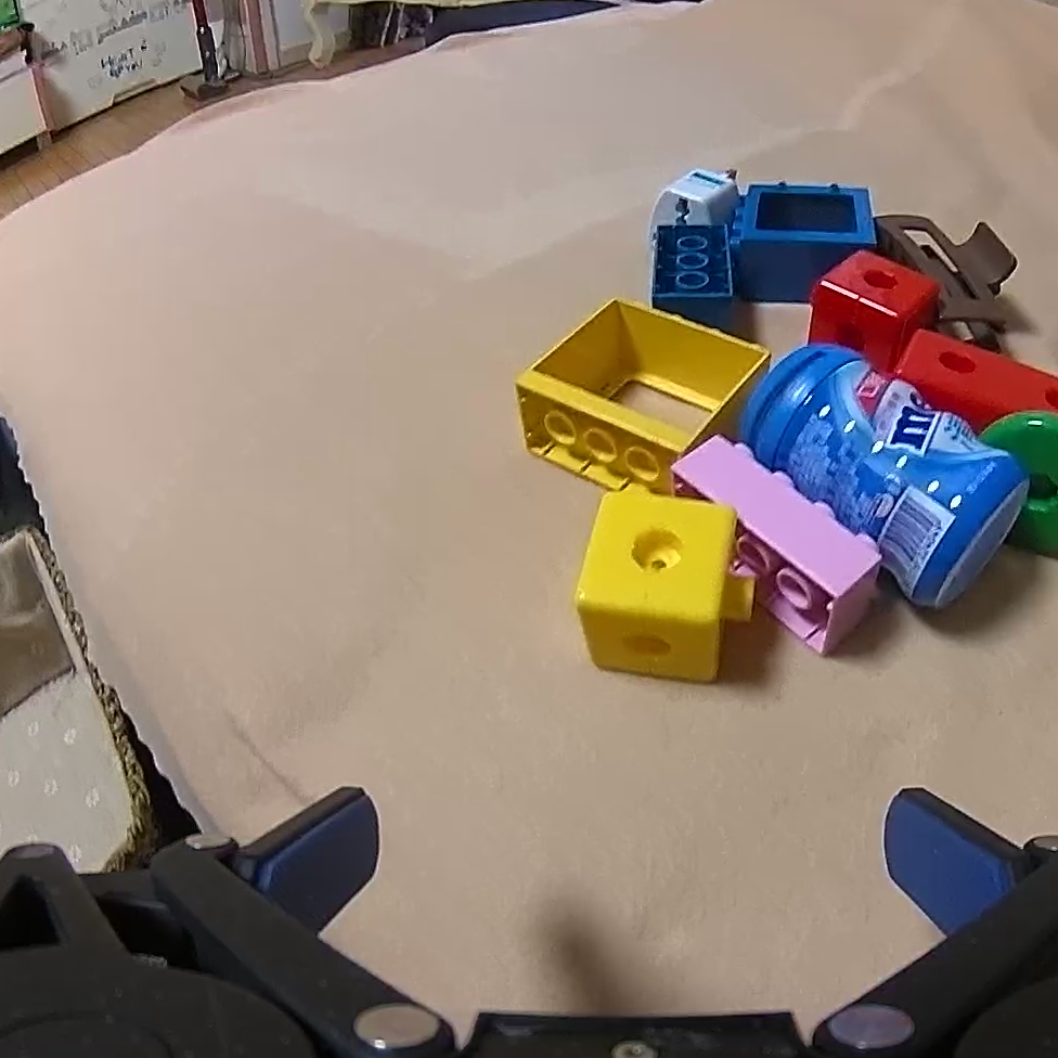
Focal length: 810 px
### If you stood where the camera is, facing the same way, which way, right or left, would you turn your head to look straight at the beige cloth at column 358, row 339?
left

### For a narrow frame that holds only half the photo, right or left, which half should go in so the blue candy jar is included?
right

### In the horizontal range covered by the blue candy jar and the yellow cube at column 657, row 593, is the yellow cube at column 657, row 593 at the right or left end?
left

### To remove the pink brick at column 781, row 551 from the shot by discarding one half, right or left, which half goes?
right

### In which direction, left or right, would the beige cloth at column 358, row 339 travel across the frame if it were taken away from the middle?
left

